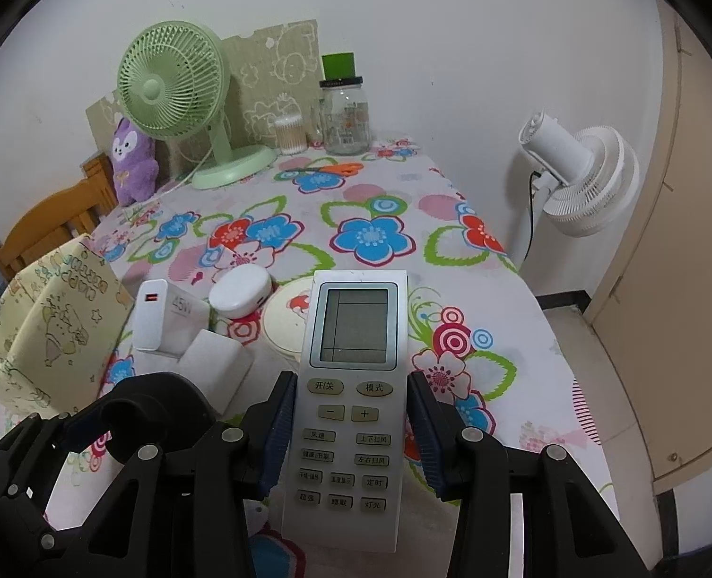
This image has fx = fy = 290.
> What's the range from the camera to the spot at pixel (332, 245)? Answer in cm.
About 27.8 cm from the camera.
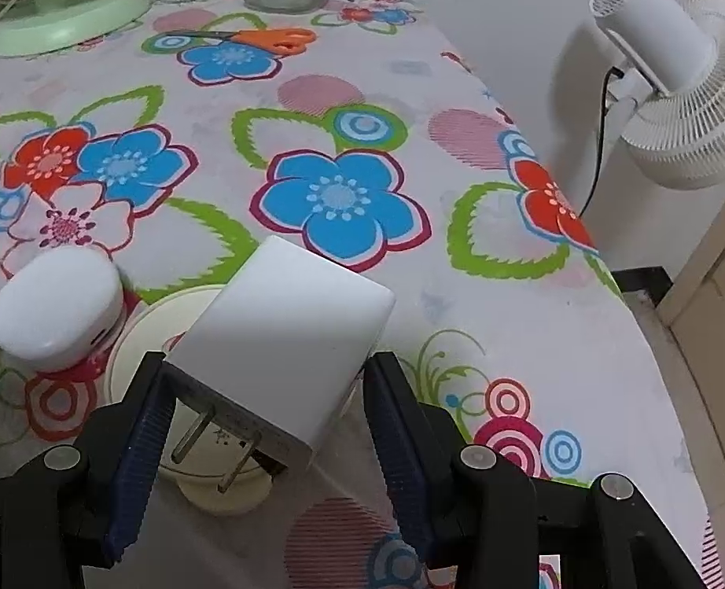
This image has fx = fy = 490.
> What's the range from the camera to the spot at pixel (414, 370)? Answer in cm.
About 17.1 cm from the camera.
